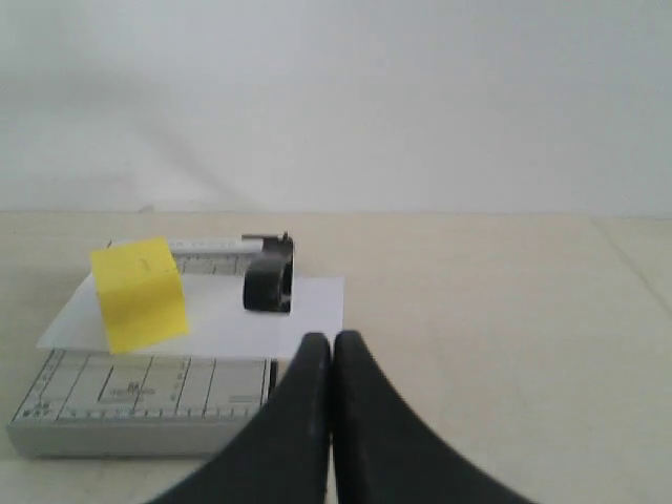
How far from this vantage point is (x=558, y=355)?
1.572ft

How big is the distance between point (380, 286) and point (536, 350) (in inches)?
6.56

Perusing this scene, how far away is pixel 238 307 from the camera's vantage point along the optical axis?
472 mm

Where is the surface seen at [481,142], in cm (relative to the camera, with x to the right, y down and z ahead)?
(18.1, -10.8, 63.8)

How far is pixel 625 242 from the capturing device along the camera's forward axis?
0.651 m

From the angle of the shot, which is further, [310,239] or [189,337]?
[310,239]

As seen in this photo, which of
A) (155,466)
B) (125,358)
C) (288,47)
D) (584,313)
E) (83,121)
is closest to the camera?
(155,466)

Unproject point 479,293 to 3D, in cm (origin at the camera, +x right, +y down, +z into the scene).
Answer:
(15.6, 6.8, 55.7)

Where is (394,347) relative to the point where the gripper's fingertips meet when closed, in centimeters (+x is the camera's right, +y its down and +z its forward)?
(5.7, 7.7, 36.4)

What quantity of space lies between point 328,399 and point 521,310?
0.483m

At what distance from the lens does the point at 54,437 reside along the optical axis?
367 mm

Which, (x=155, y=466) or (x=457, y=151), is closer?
(x=155, y=466)

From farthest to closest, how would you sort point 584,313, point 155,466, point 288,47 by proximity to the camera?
point 288,47, point 584,313, point 155,466

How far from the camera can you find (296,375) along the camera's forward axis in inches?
3.72

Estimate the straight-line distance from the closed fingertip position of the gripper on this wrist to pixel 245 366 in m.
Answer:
0.308

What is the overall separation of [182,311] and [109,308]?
5.6 cm

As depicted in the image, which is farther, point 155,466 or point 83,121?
point 83,121

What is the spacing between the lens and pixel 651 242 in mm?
652

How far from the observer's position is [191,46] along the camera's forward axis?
1.895 feet

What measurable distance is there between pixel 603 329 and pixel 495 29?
0.331m

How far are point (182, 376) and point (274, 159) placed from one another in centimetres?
32.6

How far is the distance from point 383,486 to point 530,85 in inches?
24.14

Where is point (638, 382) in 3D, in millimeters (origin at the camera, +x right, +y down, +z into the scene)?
(265, 133, 454)

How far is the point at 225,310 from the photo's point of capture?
46.8 centimetres

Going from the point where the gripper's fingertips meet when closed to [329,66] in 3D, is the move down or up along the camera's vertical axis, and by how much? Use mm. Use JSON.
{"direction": "up", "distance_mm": 217}

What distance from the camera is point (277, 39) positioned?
57.3 centimetres

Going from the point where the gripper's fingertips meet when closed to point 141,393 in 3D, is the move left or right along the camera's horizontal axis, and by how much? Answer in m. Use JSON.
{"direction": "left", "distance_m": 0.142}
